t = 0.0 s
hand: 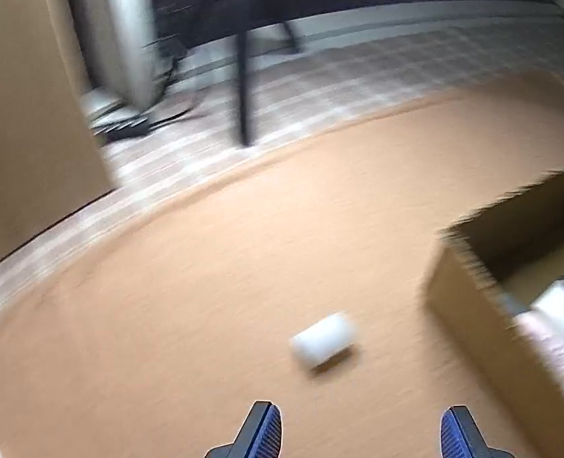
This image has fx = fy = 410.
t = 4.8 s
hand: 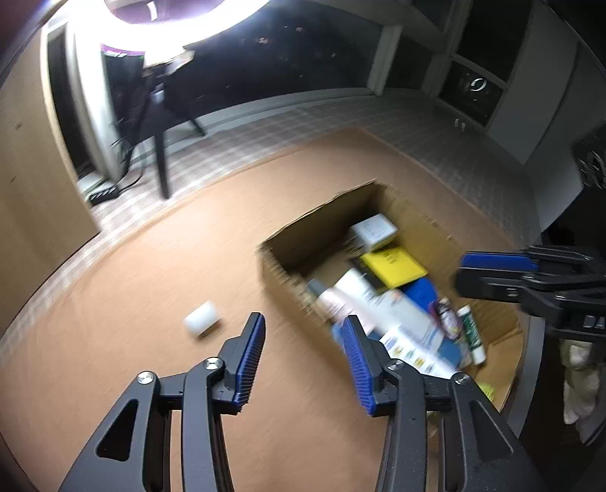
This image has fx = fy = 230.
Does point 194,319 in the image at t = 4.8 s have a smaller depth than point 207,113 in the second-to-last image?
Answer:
Yes.
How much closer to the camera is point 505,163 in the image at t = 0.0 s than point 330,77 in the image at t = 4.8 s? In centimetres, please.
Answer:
24.5 cm.
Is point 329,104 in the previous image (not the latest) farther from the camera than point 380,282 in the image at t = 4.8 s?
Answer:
Yes.
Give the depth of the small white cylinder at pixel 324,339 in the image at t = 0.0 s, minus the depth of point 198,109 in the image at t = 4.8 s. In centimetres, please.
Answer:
-16.2 cm.
